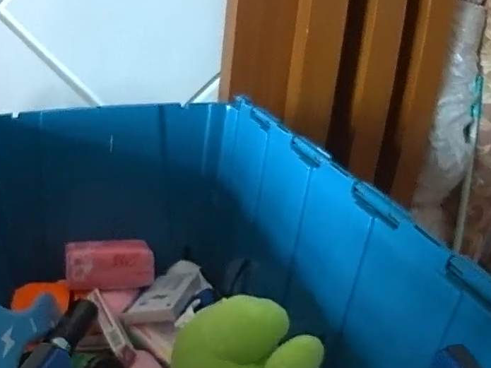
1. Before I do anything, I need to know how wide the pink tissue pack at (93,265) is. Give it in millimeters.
Just about 62 mm.
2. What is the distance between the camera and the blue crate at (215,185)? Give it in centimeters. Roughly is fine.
The blue crate at (215,185) sits about 62 cm away.
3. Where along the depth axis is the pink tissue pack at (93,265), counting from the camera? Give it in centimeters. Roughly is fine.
Estimated at 51 cm.
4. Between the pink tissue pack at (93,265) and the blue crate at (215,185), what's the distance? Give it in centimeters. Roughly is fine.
Around 21 cm.
